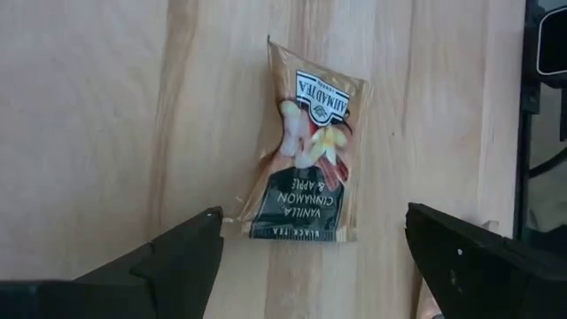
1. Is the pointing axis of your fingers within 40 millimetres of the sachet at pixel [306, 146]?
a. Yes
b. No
a. Yes
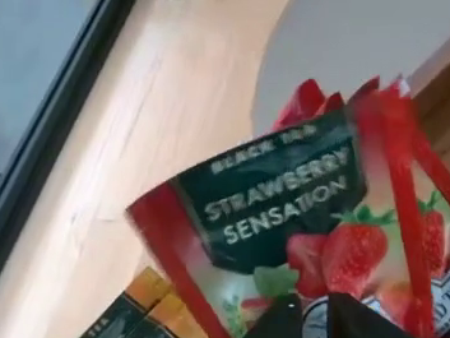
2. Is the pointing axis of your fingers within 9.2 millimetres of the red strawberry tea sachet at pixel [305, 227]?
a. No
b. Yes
a. No
